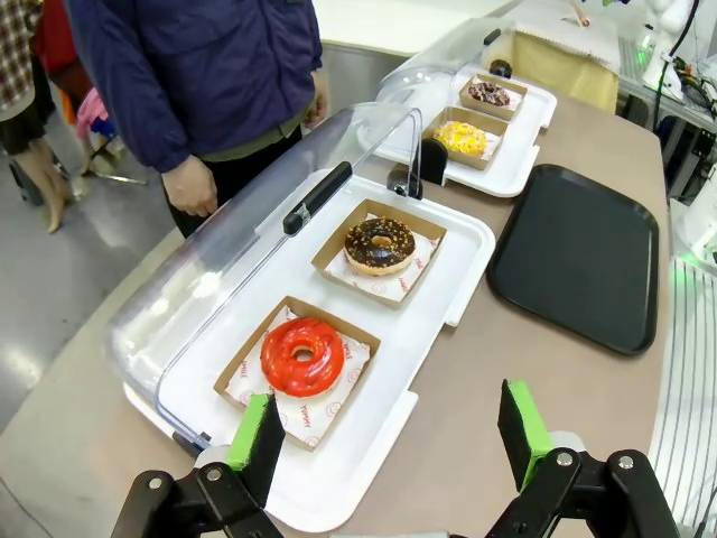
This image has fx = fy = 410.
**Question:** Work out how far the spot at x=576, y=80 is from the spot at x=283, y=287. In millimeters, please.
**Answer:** 1460 millimeters

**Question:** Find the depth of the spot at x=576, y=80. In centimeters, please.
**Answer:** 130.7 centimeters

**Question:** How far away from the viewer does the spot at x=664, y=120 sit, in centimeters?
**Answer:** 156.6 centimeters

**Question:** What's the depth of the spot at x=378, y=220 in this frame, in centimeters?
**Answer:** 55.6 centimeters

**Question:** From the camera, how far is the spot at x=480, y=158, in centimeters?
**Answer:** 65.3 centimeters

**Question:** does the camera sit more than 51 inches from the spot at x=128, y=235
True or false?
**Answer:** True

